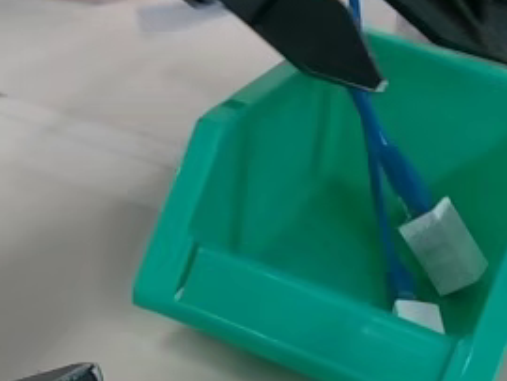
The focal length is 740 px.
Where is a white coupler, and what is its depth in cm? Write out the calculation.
Pixel: (442, 248)
Edges: (423, 215), (469, 286)
Apparent size = √((469 − 423)² + (286 − 215)²) = 85 px
Physical size ≈ 3.5 cm
Distance = focal length × physical size / apparent size = 740 × 3.5 / 85 = 30.5 cm
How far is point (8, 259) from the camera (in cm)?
28.6
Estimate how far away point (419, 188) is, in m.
0.30
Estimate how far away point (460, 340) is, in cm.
22.3
